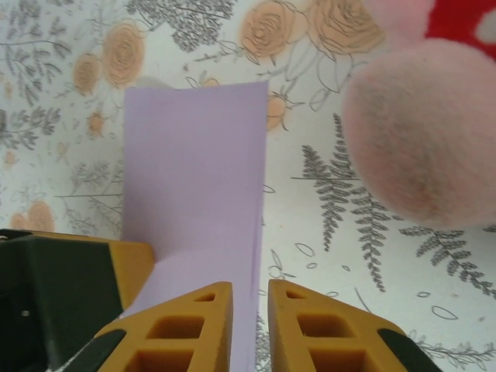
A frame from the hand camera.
(1) alignment move for the pink toy near 419,110? Round it.
Solution: 3 centimeters right; 6 centimeters up
(2) alignment move for the paper near 195,141? Round it.
Solution: 3 centimeters left; 2 centimeters up
(3) How far forward must the end effector still travel before its fingertips draw level with the paper near 195,141? Round it.
Solution: 10 centimeters
